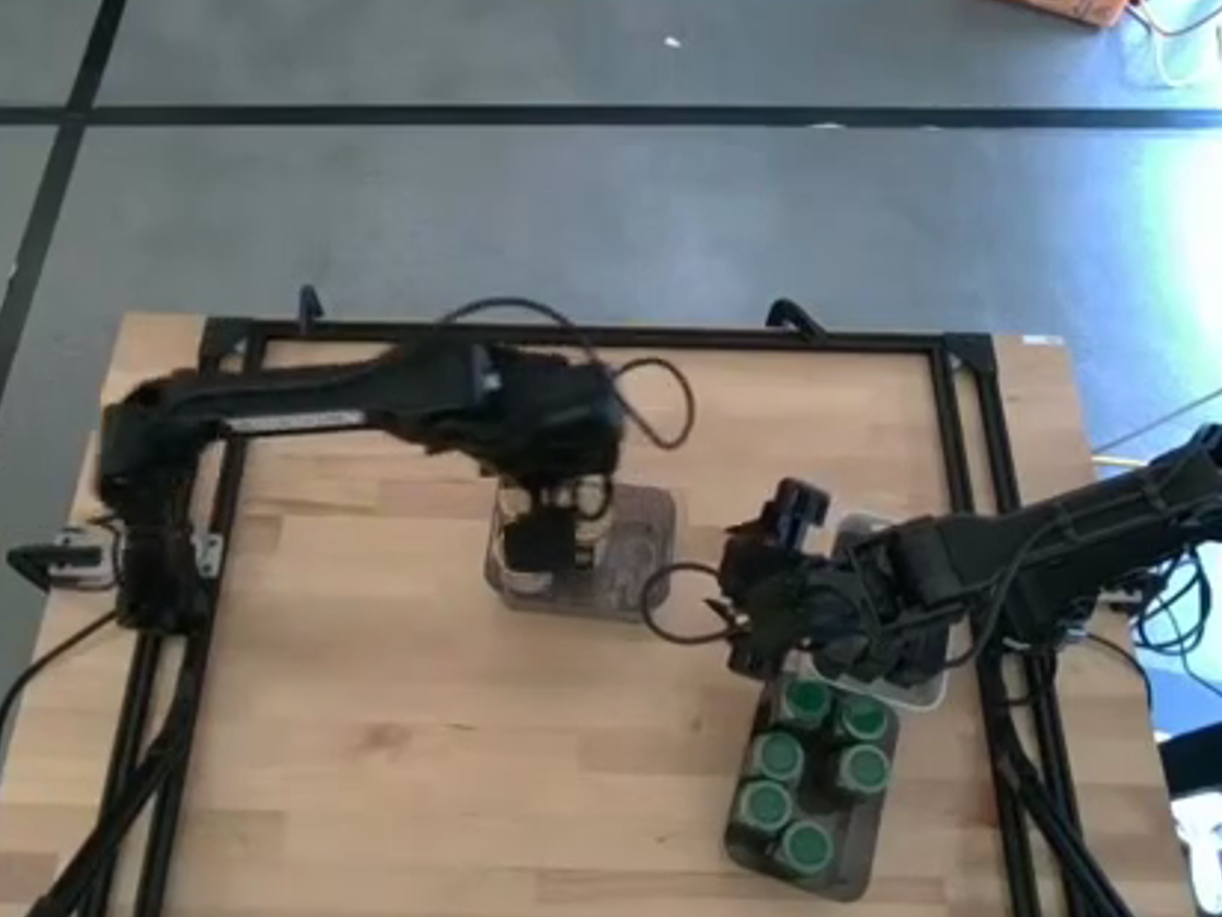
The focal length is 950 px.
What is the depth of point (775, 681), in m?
0.843
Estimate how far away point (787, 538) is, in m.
0.852
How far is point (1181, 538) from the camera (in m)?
0.759
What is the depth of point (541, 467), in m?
0.765
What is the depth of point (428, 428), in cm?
66.6
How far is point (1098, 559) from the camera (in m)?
0.841
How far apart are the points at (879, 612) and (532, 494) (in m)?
0.299
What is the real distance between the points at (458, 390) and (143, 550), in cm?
37.4
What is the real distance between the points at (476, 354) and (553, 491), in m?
0.180
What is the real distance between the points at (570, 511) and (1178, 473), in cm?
46.1
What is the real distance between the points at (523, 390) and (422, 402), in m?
0.080
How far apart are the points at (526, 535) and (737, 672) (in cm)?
22.0
